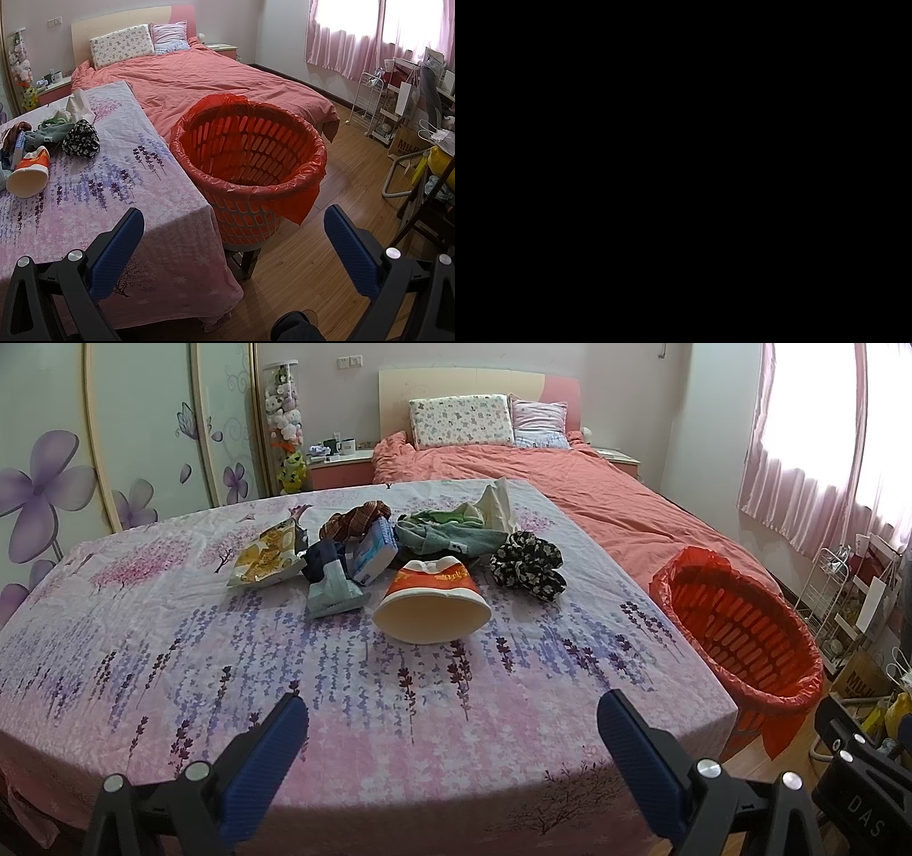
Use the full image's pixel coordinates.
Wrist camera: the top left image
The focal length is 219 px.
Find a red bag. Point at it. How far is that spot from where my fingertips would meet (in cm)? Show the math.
Where the fingertips would meet: at (236, 207), depth ≈ 12.9 cm
Red bag: at (250, 160), depth ≈ 55.0 cm
Ahead = object depth − fingertip depth = 55.0 − 12.9 = 42.1 cm
Right of the fingertips ≈ 3.6 cm
Down from the fingertips ≈ -0.2 cm
Distance = √(ahead² + right² + down²) = √(42.1² + 3.6² + (-0.2)²) = 42.3 cm
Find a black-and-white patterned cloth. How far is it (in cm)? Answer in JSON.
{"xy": [81, 139], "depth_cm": 28.0}
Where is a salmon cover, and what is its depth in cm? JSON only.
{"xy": [215, 86], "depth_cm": 125.3}
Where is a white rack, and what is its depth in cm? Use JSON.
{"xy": [371, 99], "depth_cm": 192.5}
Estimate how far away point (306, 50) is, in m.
2.41
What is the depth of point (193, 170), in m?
0.30
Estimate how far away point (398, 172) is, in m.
1.35
